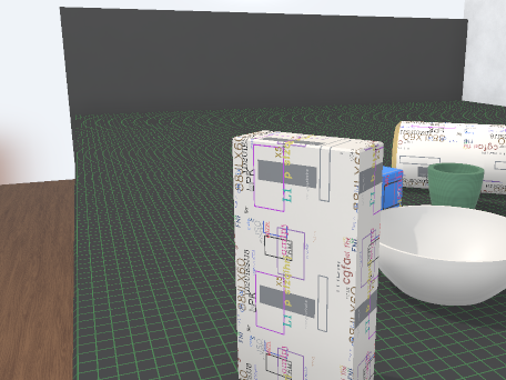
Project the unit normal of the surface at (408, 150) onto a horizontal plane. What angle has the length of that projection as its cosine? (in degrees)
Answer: 17
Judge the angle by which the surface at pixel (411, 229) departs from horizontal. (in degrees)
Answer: 61
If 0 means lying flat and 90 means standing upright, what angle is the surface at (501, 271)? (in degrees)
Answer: 74
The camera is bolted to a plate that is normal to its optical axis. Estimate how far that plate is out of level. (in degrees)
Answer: 75
